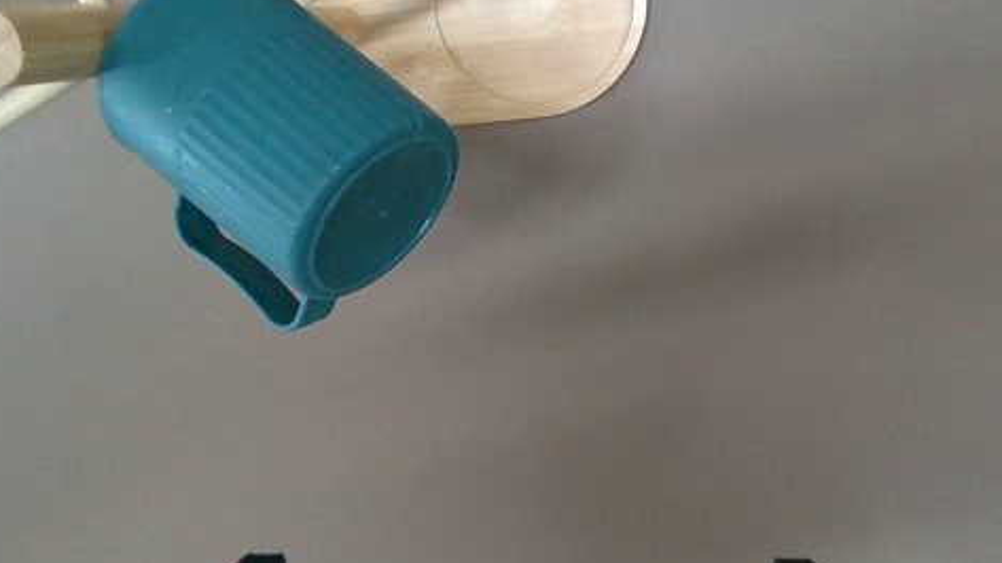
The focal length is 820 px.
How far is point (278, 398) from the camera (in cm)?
58.9
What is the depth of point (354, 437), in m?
0.593
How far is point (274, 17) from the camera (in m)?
0.275
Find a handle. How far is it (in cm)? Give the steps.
Position in the image: (284, 307)
Edge pixels: (175, 224), (315, 321)
Span in pixels = sqrt((315 - 175)^2 + (321 - 224)^2) = 170 px
Real span ≈ 6.8 cm
Depth = focal length * real span / span in pixels = 820 * 6.8 / 170 = 32.8 cm
